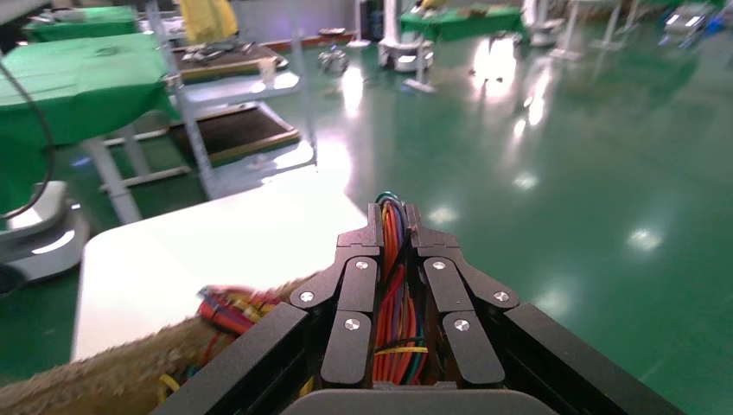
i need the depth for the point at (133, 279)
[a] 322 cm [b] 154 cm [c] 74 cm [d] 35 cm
c

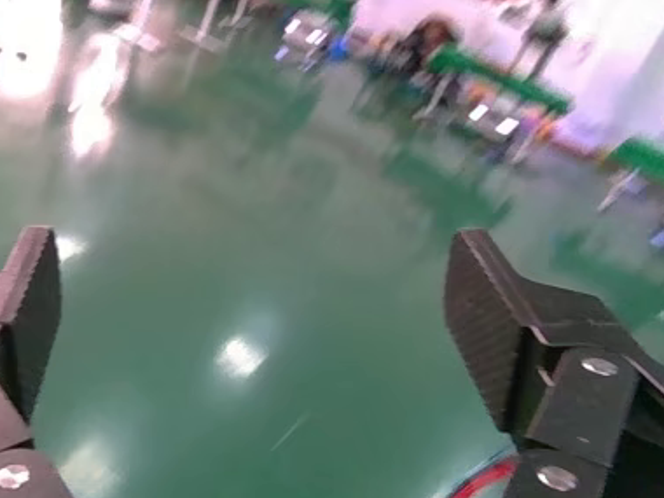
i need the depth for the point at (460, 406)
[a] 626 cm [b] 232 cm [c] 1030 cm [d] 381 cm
b

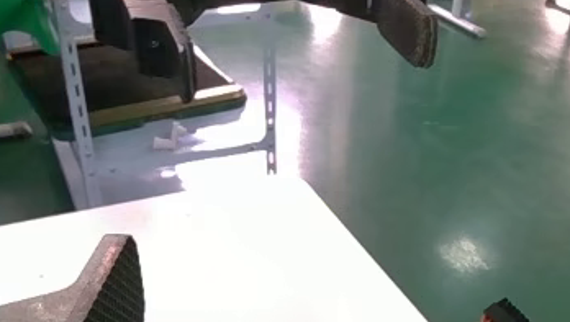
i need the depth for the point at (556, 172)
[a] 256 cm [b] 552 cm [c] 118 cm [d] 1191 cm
a

